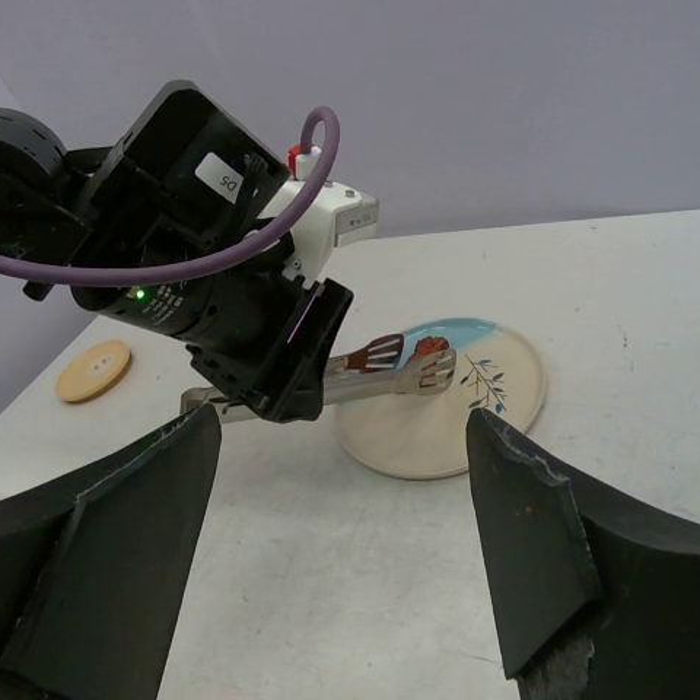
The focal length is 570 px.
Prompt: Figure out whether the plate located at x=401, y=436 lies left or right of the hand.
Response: right

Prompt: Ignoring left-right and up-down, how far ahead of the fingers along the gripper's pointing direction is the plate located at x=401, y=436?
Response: That'd be 19.7 cm.

